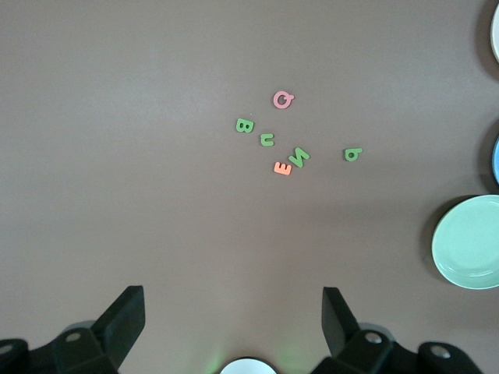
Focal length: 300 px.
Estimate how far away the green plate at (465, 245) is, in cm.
62.4
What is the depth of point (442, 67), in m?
0.555
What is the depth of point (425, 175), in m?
0.596
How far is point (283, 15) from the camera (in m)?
0.551
